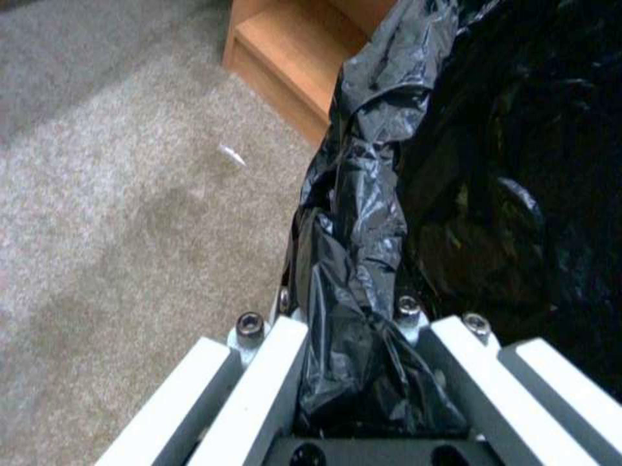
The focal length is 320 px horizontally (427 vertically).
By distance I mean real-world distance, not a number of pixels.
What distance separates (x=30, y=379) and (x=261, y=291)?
0.24 meters

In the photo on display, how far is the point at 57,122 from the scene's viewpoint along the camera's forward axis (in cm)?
40.1

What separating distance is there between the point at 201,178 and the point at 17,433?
11.08 inches

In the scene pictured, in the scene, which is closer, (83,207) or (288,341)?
(288,341)

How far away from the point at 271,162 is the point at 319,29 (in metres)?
0.26

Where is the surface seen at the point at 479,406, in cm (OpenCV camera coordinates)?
(3.9, 3.0, 7.0)

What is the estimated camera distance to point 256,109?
1.845 feet

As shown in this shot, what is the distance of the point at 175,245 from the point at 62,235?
11.8cm

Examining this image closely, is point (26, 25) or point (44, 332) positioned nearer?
point (44, 332)

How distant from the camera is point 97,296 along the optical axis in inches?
13.34

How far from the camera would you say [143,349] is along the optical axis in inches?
13.24

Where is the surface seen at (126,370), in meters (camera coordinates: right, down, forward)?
(-0.187, 0.107, 0.322)

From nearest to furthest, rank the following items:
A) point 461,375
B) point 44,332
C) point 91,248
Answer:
point 461,375 → point 44,332 → point 91,248

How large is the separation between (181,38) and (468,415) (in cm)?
62.4

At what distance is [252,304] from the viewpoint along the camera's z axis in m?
0.41

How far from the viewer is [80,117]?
0.42 metres

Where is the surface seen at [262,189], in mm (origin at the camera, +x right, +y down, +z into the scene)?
(-73, -49, 494)

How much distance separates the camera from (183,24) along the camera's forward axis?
578 millimetres

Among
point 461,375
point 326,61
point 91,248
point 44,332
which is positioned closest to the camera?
point 461,375

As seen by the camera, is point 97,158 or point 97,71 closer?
point 97,158

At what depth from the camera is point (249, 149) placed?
516 mm

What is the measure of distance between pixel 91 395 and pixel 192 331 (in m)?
0.10

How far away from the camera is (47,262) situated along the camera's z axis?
0.33 m
